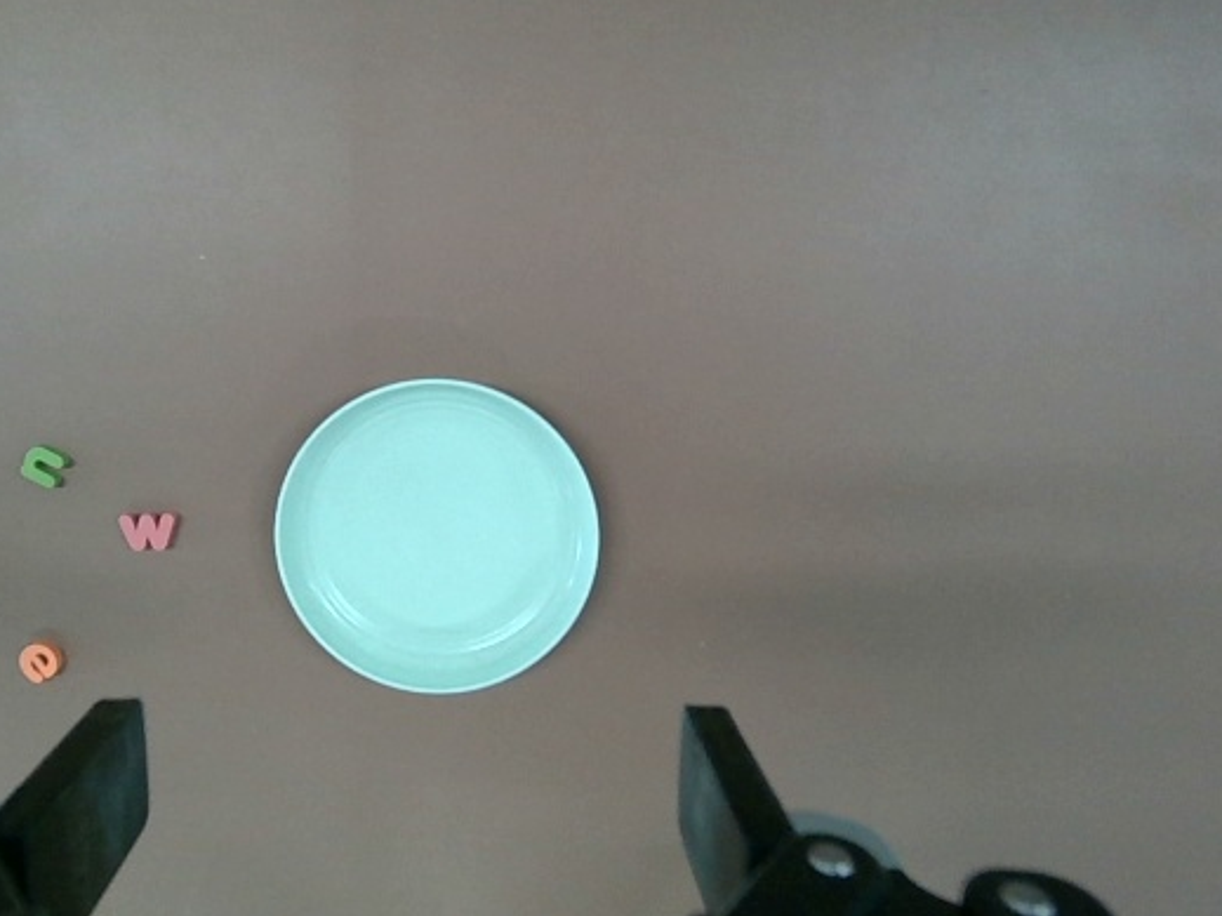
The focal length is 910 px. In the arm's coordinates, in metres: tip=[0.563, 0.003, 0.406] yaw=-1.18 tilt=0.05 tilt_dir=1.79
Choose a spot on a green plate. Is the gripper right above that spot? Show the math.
Green plate: pixel (436, 535)
Spot straight below the gripper: (491, 422)
Offset right in the image ~ -0.034 m
Offset up in the image ~ -0.072 m
Image right, in the arm's axes = (cos(yaw), sin(yaw)) = (cos(-1.18), sin(-1.18)) = (0.381, -0.925)
Image up, in the arm's axes = (-sin(yaw), cos(yaw)) = (0.925, 0.381)
Move = offset right * image right + offset up * image up = -0.034 * (0.381, -0.925) + (-0.072) * (0.925, 0.381) = (-0.080, 0.004) m
New position = tip + move = (0.563, 0.003) + (-0.080, 0.004) = (0.483, 0.007) m
Distance to move = sqrt((-0.080)**2 + 0.004**2) = 0.080 m
Lined up (within 0.02 m)? 0.080 >= 0.02, so no
